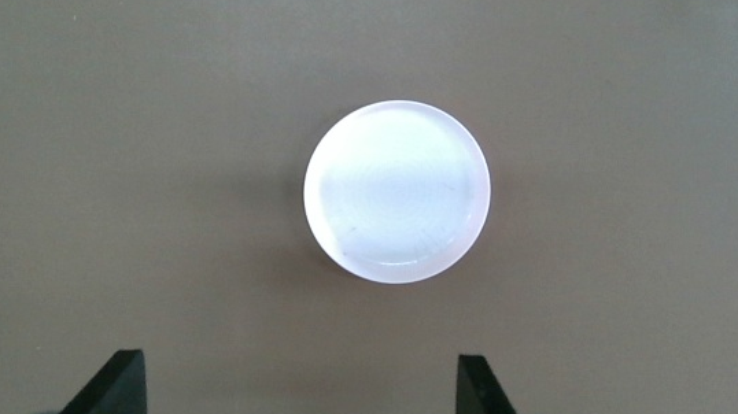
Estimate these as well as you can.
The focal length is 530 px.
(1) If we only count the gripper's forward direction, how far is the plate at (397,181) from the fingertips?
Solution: roughly 38.1 centimetres
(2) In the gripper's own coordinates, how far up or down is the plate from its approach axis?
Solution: up: 0.7 centimetres
